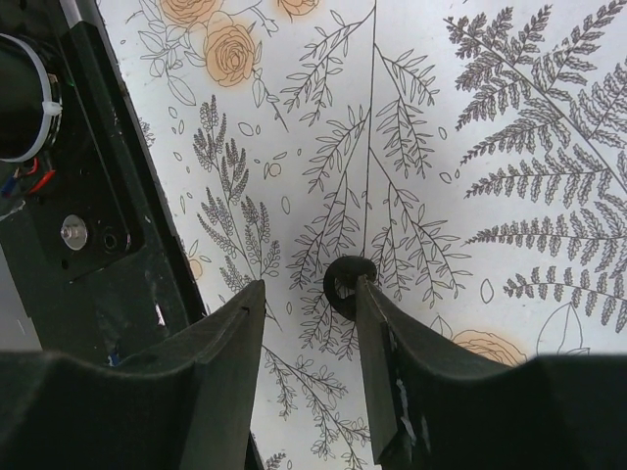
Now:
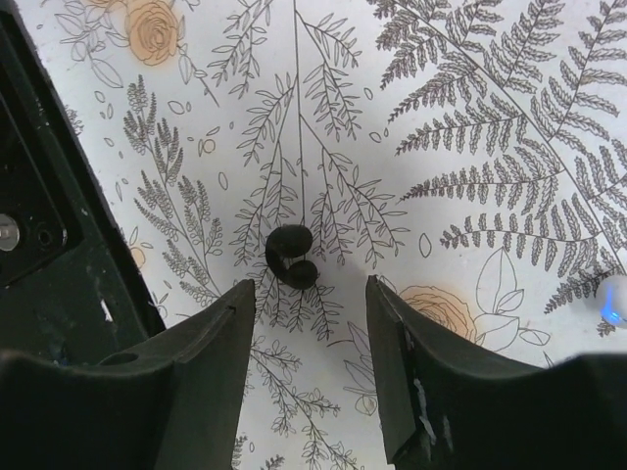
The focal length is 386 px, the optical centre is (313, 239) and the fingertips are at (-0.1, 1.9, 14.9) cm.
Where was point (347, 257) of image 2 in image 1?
[404, 294]
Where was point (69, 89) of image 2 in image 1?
[144, 103]
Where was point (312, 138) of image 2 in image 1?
[379, 172]
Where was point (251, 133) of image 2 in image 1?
[318, 161]
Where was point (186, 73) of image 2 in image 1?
[259, 97]
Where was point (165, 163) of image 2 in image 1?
[229, 181]
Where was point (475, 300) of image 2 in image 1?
[535, 352]
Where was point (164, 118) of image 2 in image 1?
[232, 139]
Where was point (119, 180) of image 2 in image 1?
[183, 194]
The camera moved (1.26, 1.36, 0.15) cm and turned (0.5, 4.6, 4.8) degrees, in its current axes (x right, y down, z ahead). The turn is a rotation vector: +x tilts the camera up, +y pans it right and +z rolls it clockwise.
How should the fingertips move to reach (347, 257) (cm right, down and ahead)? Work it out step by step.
Match in image 1: (404, 294)
Lens distortion: small
Corrected for the turn = (404, 294) rotated by (-0.5, -4.6, -4.8) degrees = (376, 290)
Shift in y = 290 - 257 = 33 px
Pixels from centre = 290 - 239 = 51 px
Depth = (focal length · move down - pixels from centre · move ahead) / shift = (386 · 1.36 - 51 · 0.15) / 33 = (524.96 - 7.65) / 33 = 517.31 / 33 = 15.7 cm
Right of the camera = (x - centre x) · depth / focal length = (347 - 313) · 15.7 / 386 = 1.4 cm
Down from the camera = (y - centre y) · depth / focal length = (257 - 239) · 15.7 / 386 = 0.7 cm
Offset = (right, down, depth) - fingertips = (1.4, 0.7, 15.7) - (-0.1, 1.9, 14.9) = (1.5, -1.2, 0.8) cm
Between the fingers? maybe
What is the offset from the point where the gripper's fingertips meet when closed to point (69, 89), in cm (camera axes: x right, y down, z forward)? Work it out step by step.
Match in image 1: (144, 103)
Lens distortion: small
Corrected for the turn = (144, 103) rotated by (-0.5, -4.6, -4.8) degrees = (95, 118)
Shift in y = 118 - 89 = 29 px
Pixels from centre = 118 - 239 = -121 px
Depth = (focal length · move down - pixels from centre · move ahead) / shift = (386 · 1.36 - (-121) · 0.15) / 29 = (524.96 - (-18.15)) / 29 = 543.11 / 29 = 18.7 cm
Right of the camera ≈ -12.0 cm
Down from the camera ≈ -7.4 cm
Offset = (right, down, depth) - fingertips = (-12.0, -7.4, 18.7) - (-0.1, 1.9, 14.9) = (-11.9, -9.3, 3.8) cm
Between the fingers? no
